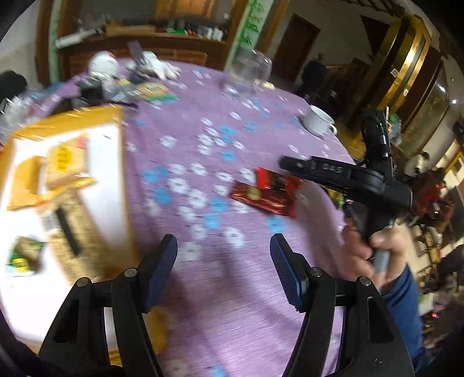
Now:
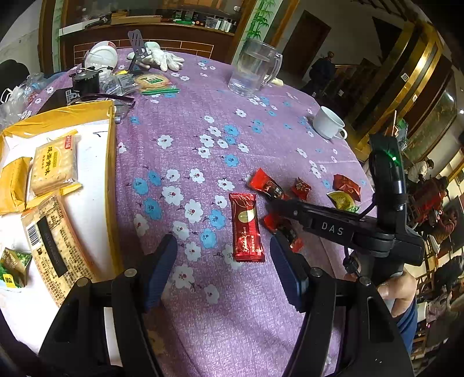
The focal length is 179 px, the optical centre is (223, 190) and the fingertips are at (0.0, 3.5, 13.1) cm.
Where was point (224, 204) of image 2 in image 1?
[224, 193]
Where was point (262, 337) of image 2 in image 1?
[267, 312]
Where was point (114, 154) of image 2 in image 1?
[123, 152]
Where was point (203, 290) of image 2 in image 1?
[209, 264]
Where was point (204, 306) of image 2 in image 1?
[211, 277]
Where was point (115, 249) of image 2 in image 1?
[129, 230]
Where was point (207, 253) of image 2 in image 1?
[211, 234]
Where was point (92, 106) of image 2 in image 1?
[100, 111]
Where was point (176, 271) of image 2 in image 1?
[184, 247]
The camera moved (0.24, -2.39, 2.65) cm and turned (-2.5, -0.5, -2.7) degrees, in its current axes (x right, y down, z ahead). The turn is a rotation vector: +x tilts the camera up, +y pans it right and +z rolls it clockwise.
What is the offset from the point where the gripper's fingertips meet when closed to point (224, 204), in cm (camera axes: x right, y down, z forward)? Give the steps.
Same point in image 1: (224, 193)
Lens distortion: small
Corrected for the turn = (224, 193) rotated by (2.5, 0.5, 2.7) degrees = (226, 185)
Shift in y = 185 - 204 = -19 px
Pixels from centre = 185 - 190 = -5 px
Depth = (focal length * move down - pixels from centre * move ahead) / shift = (179 * (-2.39) - (-5) * 2.65) / (-19) = (-427.81 - (-13.25)) / (-19) = -414.56 / (-19) = 21.8 cm
Right of the camera = (x - centre x) * depth / focal length = (224 - 223) * 21.8 / 179 = 0.1 cm
Down from the camera = (y - centre y) * depth / focal length = (204 - 190) * 21.8 / 179 = 1.7 cm
From the fingertips = (right, down, depth) - fingertips = (0.1, 1.7, 21.8) - (0.0, 3.5, 13.1) = (0.1, -1.8, 8.7) cm
If I closed now, would that point be between the fingertips? no
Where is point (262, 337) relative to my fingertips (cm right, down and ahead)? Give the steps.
Same point in image 1: (267, 312)
Lens distortion: too large to triangulate
Depth ≈ 13.0 cm
Right of the camera ≈ 3.9 cm
Down from the camera ≈ 14.8 cm
From the fingertips = (right, down, depth) - fingertips = (3.9, 14.8, 13.0) - (0.0, 3.5, 13.1) = (3.9, 11.3, -0.1) cm
If I closed now, would that point be between the fingertips? no
